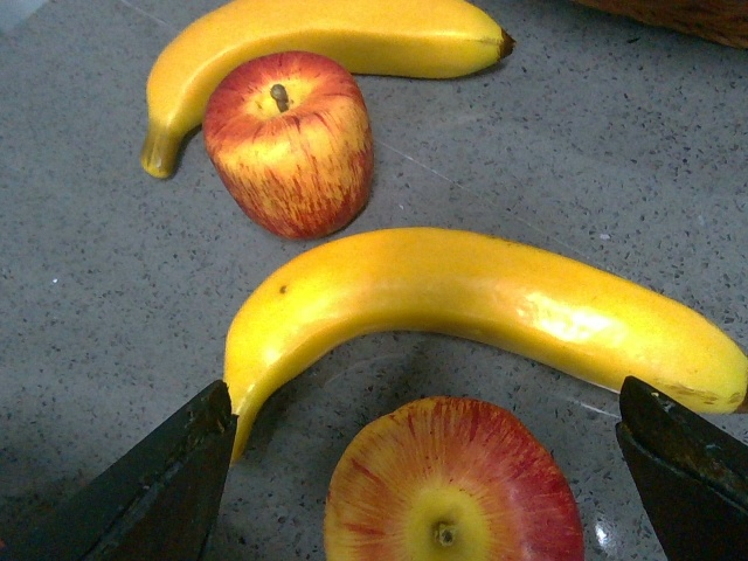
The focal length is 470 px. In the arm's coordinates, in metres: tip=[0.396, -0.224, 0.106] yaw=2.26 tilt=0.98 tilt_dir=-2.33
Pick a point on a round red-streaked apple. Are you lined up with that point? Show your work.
Round red-streaked apple: at (454, 491)
Going straight down, the gripper lands at: (422, 407)
Gap right in the picture ≈ 0.008 m
Gap up in the picture ≈ -0.021 m
Picture right, in the arm's axes = (cos(yaw), sin(yaw)) = (cos(2.26), sin(2.26)) = (-0.636, 0.772)
Picture up, in the arm's axes = (-sin(yaw), cos(yaw)) = (-0.772, -0.636)
Move = gap right × picture right + gap up × picture up = 0.008 × (-0.636, 0.772) + (-0.021) × (-0.772, -0.636) = (0.011, 0.020) m
New position = tip + move = (0.396, -0.224) + (0.011, 0.020) = (0.407, -0.204) m
Distance to move = √(0.011² + 0.020²) = 0.023 m
Lined up (within 0.02 m)? 0.023 ≥ 0.02, so no
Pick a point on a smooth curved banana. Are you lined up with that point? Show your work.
Smooth curved banana: at (468, 298)
Going straight down, the gripper lands at: (422, 407)
Gap right in the picture ≈ 0.016 m
Gap up in the picture ≈ 0.043 m
Picture right, in the arm's axes = (cos(yaw), sin(yaw)) = (cos(2.26), sin(2.26)) = (-0.636, 0.772)
Picture up, in the arm's axes = (-sin(yaw), cos(yaw)) = (-0.772, -0.636)
Move = gap right × picture right + gap up × picture up = 0.016 × (-0.636, 0.772) + 0.043 × (-0.772, -0.636) = (-0.043, -0.015) m
New position = tip + move = (0.396, -0.224) + (-0.043, -0.015) = (0.353, -0.239) m
Distance to move = √((-0.043)² + (-0.015)²) = 0.046 m
Lined up (within 0.02 m)? 0.046 ≥ 0.02, so no
